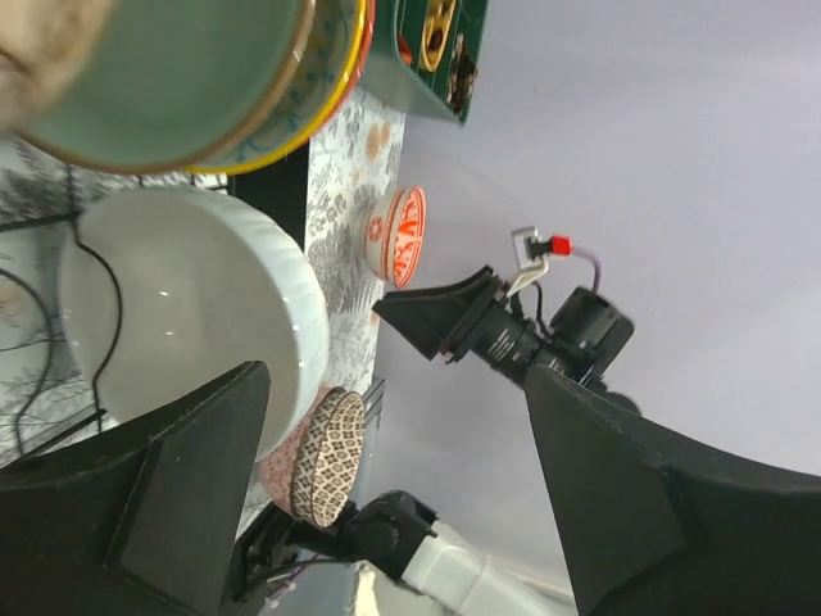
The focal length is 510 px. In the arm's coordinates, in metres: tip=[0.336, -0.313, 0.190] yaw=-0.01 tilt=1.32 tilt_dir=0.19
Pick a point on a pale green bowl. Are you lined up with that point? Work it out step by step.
Pale green bowl: pixel (167, 77)
Spot straight below the gripper: left of the picture
Offset right in the picture ≈ 0.036 m
Offset up in the picture ≈ 0.068 m
Picture right, in the arm's axes = (cos(yaw), sin(yaw)) = (cos(-0.01), sin(-0.01)) = (1.000, -0.010)
Picture up, in the arm's axes = (-sin(yaw), cos(yaw)) = (0.010, 1.000)
Move = offset right * picture right + offset up * picture up = 0.036 * (1.000, -0.010) + 0.068 * (0.010, 1.000) = (0.037, 0.068) m
Goal = tip + move = (0.336, -0.313) + (0.037, 0.068) = (0.373, -0.245) m
Length of the move = sqrt(0.037^2 + 0.068^2) = 0.077 m
Lined up (within 0.02 m)? 0.077 >= 0.02, so no
